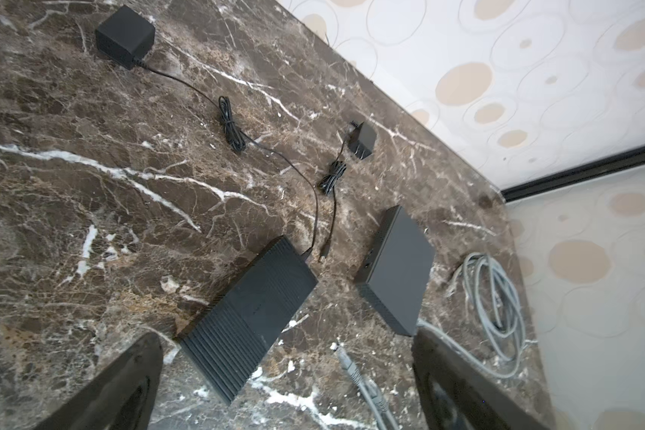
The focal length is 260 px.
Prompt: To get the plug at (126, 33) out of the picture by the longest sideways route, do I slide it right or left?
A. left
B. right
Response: B

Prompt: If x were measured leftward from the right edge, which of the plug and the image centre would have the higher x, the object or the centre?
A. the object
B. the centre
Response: A

